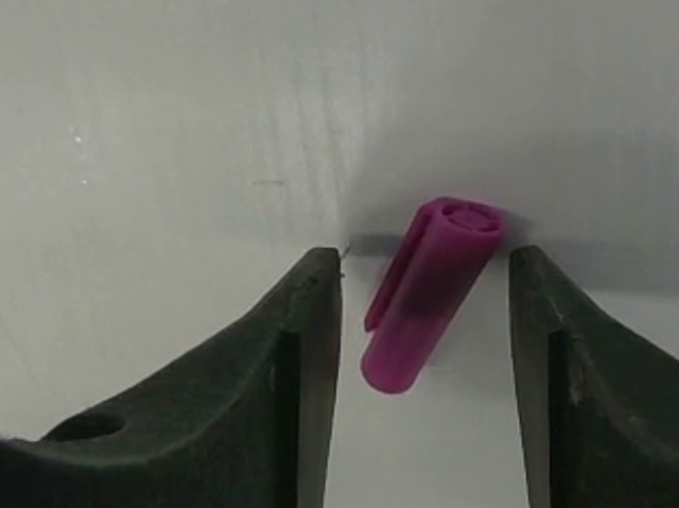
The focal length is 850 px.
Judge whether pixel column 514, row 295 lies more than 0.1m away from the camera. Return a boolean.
True
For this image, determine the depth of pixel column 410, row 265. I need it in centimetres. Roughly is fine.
It's 15cm away.
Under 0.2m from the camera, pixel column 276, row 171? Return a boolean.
True
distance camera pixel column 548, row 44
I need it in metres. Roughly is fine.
It's about 0.13m away.
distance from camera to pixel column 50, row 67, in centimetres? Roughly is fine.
Pixel column 50, row 67 sits about 15cm away.
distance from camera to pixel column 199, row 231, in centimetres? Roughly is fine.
I'd estimate 16cm.
